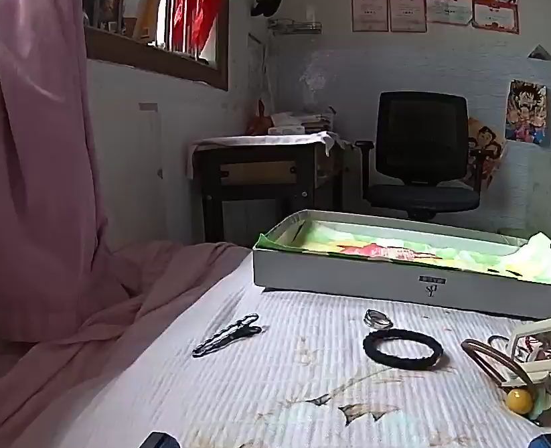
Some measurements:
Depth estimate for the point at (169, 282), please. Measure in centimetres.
Approximately 81.2 cm.
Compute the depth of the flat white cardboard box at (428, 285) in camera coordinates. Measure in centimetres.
Depth: 34.2 cm.
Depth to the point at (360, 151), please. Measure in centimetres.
I'd say 187.2 cm.
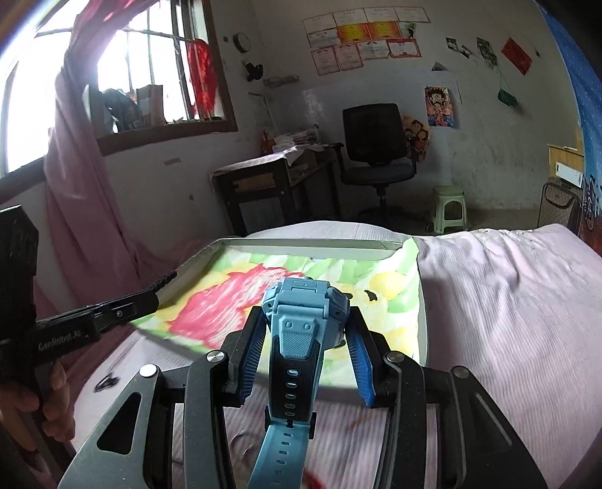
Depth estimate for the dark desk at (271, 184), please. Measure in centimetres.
Approximately 99.7 cm.
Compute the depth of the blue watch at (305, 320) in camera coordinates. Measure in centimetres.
Depth: 8.5 cm.
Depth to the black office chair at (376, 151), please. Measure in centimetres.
I'd say 155.3 cm.
